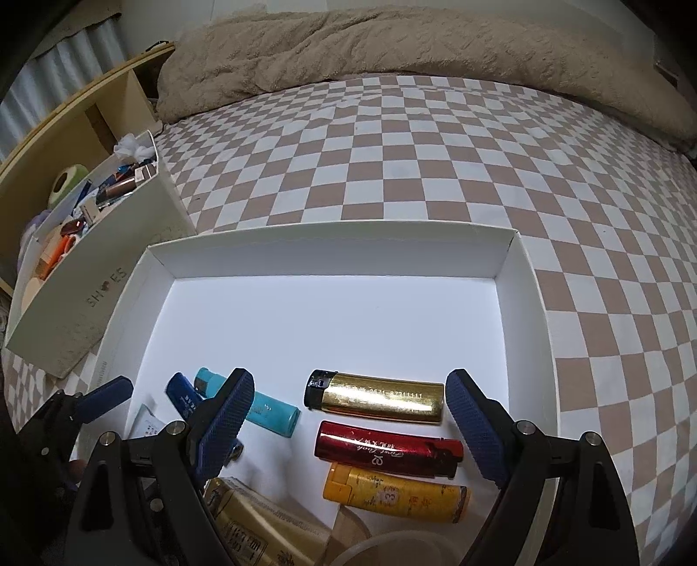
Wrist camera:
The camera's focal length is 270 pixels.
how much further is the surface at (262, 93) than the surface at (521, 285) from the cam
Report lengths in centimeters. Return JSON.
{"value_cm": 40.4}
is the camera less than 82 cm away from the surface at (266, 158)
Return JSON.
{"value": true}
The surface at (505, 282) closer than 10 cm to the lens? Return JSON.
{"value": false}
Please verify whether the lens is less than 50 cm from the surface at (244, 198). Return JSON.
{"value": true}
